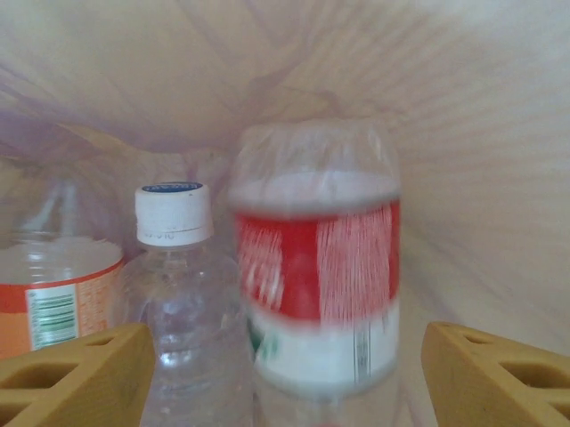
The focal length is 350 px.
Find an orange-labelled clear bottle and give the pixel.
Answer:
(54, 294)

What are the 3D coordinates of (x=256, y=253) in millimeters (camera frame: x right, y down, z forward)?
(-10, 14, 122)

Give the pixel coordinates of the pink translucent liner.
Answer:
(268,61)

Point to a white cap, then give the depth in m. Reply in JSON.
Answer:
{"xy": [174, 218], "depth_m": 0.134}

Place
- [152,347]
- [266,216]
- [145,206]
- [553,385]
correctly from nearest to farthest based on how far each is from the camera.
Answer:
[553,385] → [152,347] → [266,216] → [145,206]

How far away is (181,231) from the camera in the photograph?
0.14m

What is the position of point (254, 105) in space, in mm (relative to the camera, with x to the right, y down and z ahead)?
(-12, -40, 131)

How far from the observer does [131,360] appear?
8.2cm

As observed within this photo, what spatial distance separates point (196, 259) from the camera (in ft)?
0.47

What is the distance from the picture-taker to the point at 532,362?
0.233 feet

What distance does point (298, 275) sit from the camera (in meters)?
0.12

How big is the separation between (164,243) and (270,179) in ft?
0.17

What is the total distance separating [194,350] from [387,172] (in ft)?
0.36

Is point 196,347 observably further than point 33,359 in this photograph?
Yes

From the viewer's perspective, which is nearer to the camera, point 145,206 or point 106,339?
point 106,339

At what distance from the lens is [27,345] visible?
136 millimetres

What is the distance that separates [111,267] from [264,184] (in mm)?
83

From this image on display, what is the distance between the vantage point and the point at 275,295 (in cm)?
12.0

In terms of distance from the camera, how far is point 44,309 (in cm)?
13.6

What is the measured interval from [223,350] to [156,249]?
5.6 cm
